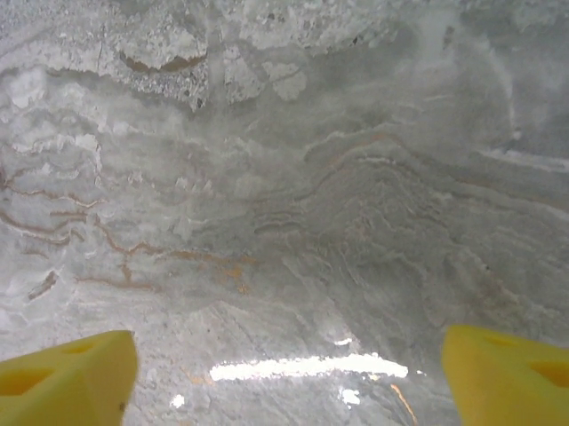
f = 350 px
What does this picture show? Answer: It shows a bare, glossy grey surface with a marble-like pattern, seen between two yellow gripper fingers.
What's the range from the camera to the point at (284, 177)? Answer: 11.9 centimeters.
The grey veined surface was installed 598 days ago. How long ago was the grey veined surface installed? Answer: It was installed 598 days ago.
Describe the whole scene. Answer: A grey, stone-like surface with wavy veins and some rusty brown lines fills the view. The yellow tips of a gripper show at the lower left and lower right corners. Near the bottom, a bright strip of light reflects off the shiny surface.
